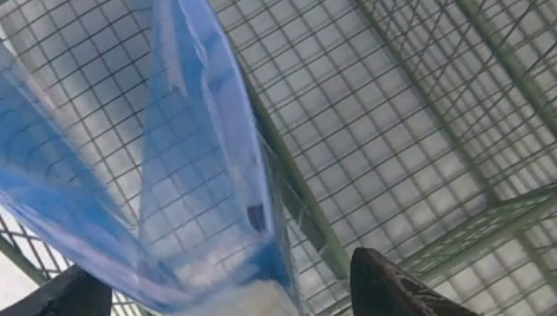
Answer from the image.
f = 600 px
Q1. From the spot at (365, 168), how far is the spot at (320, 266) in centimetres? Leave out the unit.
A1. 5.4

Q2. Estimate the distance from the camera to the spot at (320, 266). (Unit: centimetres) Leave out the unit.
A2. 29.1

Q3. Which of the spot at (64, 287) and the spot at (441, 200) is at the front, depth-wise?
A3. spot at (64, 287)

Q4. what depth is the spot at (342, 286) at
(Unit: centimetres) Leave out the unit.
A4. 28.7

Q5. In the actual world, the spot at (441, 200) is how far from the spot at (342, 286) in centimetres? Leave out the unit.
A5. 6.4

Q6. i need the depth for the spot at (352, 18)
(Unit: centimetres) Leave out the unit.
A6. 31.7

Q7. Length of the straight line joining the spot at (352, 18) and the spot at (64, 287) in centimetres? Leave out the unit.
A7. 24.1

